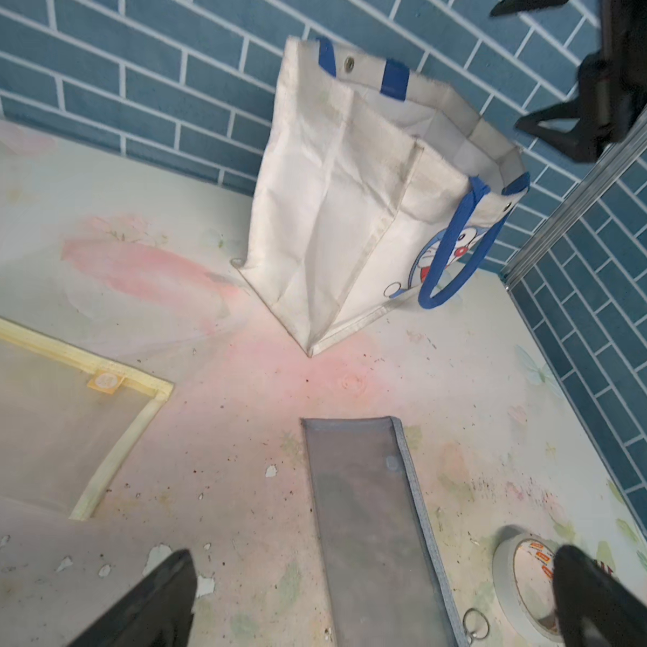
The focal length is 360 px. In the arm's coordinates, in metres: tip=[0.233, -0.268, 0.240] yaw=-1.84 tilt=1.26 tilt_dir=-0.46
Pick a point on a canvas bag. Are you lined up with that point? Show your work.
Canvas bag: at (332, 224)
Going straight down, the gripper lands at: (205, 644)
Error right in the picture: about 0.008 m
Error up in the picture: about 0.303 m
Picture right, in the arm's axes = (cos(yaw), sin(yaw)) = (cos(-1.84), sin(-1.84)) = (-0.266, -0.964)
Picture up, in the arm's axes = (-sin(yaw), cos(yaw)) = (0.964, -0.266)
Move = error right * picture right + error up * picture up = 0.008 * (-0.266, -0.964) + 0.303 * (0.964, -0.266) = (0.290, -0.088) m
New position = tip + move = (0.233, -0.268) + (0.290, -0.088) = (0.523, -0.356) m
Distance to move = sqrt(0.290^2 + (-0.088)^2) = 0.303 m
Lined up (within 0.02 m)? 0.303 >= 0.02, so no
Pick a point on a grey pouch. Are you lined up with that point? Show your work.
Grey pouch: at (372, 531)
Going straight down, the gripper lands at: (205, 644)
Error right in the picture: about 0.125 m
Error up in the picture: about 0.084 m
Picture right, in the arm's axes = (cos(yaw), sin(yaw)) = (cos(-1.84), sin(-1.84)) = (-0.266, -0.964)
Picture up, in the arm's axes = (-sin(yaw), cos(yaw)) = (0.964, -0.266)
Move = error right * picture right + error up * picture up = 0.125 * (-0.266, -0.964) + 0.084 * (0.964, -0.266) = (0.048, -0.143) m
New position = tip + move = (0.233, -0.268) + (0.048, -0.143) = (0.281, -0.411) m
Distance to move = sqrt(0.048^2 + (-0.143)^2) = 0.151 m
Lined up (within 0.02 m)? 0.151 >= 0.02, so no
